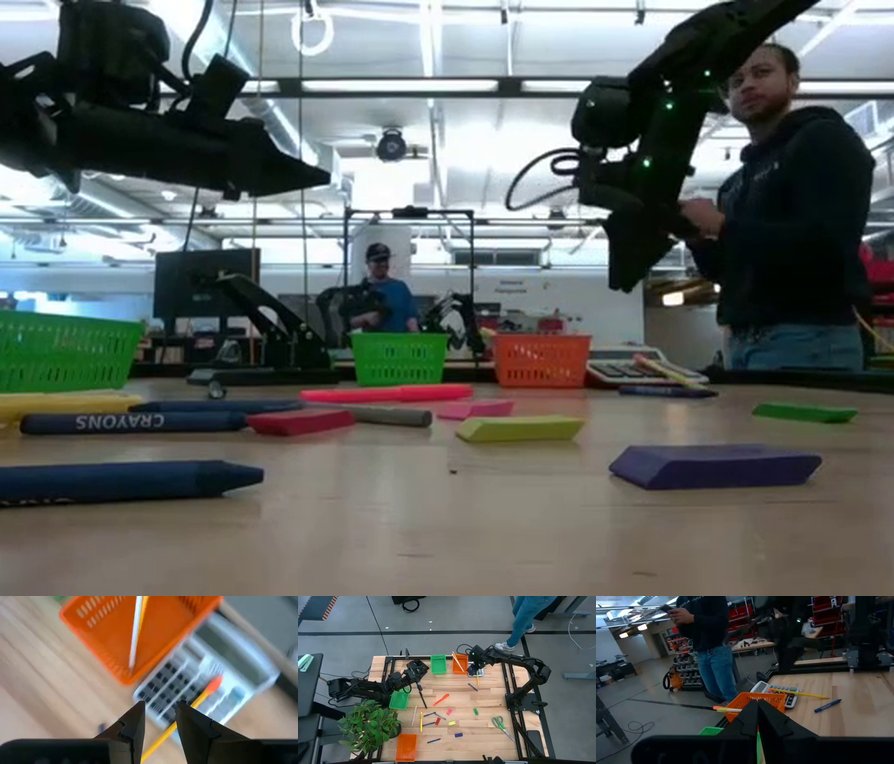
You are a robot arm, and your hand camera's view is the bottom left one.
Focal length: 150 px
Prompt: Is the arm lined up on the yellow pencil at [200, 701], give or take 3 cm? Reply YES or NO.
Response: NO.

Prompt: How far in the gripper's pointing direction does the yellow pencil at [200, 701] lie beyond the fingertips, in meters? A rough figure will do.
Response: About 0.08 m.

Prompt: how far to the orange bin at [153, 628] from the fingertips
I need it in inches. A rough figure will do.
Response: About 6 in.

